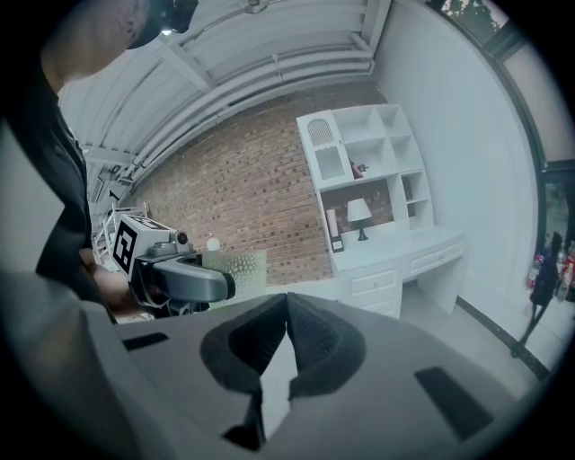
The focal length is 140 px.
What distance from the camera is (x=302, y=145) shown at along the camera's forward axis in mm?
1269

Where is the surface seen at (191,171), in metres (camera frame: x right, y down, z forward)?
(-1.300, -0.779, 1.535)

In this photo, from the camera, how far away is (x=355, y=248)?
0.972 m

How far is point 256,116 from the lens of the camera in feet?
4.278

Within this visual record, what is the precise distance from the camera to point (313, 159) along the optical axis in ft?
3.196

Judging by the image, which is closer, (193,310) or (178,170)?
(193,310)

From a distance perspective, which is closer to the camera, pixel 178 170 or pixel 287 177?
pixel 287 177

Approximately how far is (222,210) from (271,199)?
62.9cm

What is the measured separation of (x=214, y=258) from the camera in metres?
0.129

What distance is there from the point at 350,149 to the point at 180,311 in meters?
1.416

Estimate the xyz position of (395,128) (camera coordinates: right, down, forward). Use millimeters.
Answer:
(1061, -980, 939)

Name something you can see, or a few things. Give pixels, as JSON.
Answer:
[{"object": "cup", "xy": [235, 267]}]

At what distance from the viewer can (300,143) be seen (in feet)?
4.160

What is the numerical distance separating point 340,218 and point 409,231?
638 mm

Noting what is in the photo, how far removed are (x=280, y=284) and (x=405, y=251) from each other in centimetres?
126.9

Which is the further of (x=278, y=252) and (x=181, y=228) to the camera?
(x=181, y=228)

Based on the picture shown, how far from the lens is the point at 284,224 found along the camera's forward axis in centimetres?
140.8

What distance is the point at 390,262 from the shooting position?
64.6 centimetres
